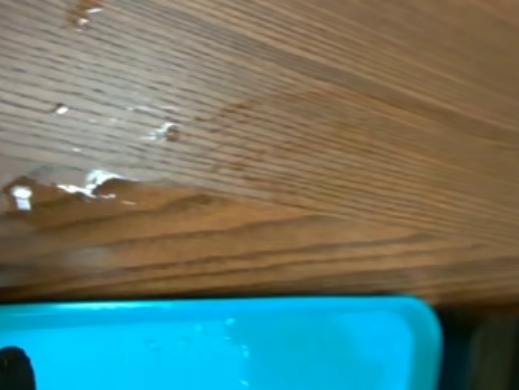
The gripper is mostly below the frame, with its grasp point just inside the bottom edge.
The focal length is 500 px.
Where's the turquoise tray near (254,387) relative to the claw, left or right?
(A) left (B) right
(A)

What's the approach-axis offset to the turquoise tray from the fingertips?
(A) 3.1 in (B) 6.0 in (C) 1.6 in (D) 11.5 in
(B)

